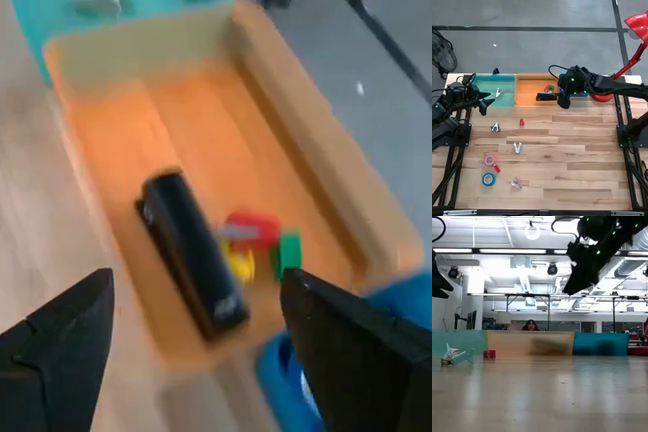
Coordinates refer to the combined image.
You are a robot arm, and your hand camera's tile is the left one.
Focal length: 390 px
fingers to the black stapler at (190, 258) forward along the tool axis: 13 centimetres
